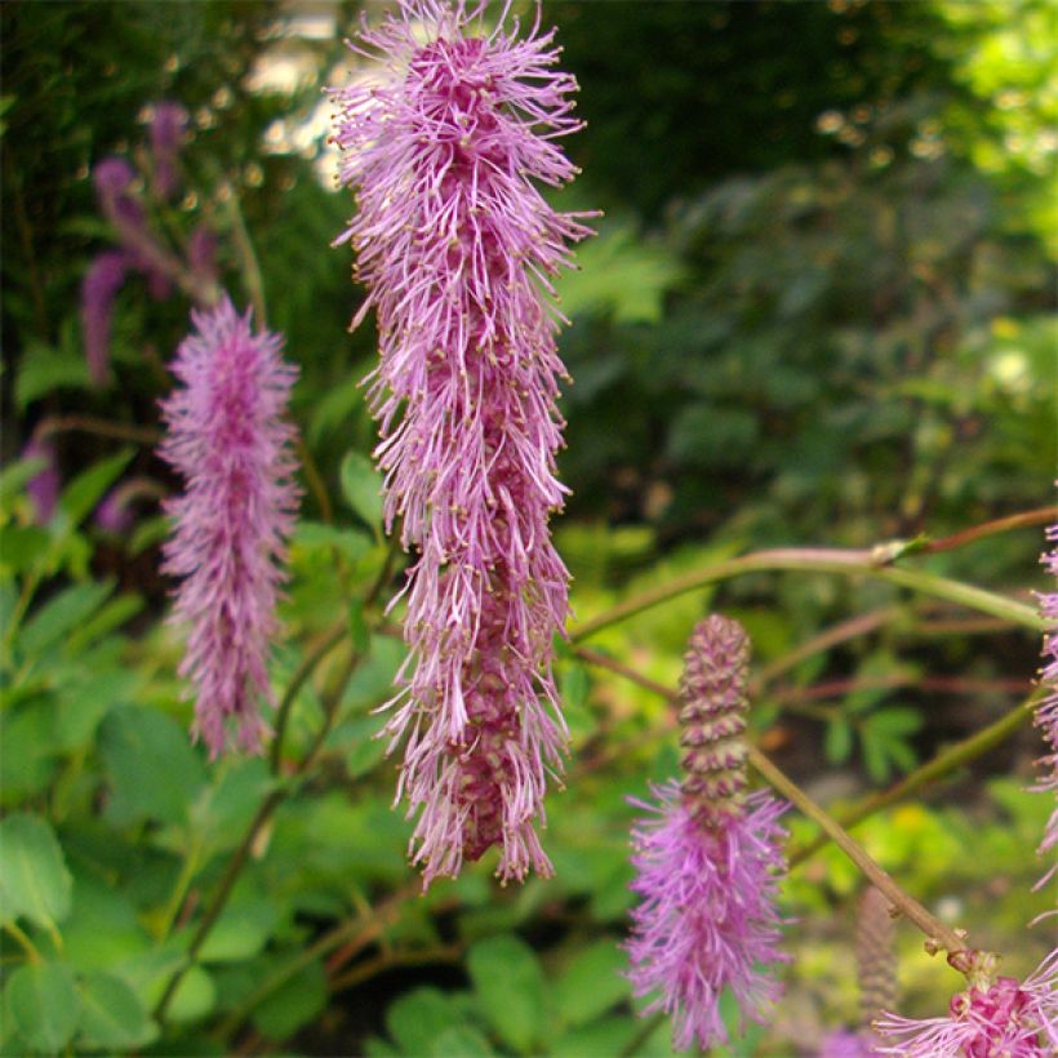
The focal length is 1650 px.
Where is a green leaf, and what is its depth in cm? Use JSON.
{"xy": [149, 767], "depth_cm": 36.0}
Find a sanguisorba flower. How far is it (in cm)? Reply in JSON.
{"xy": [230, 515], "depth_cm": 29.3}
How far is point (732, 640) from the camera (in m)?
0.254
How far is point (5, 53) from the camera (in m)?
0.406
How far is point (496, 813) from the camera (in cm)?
23.6
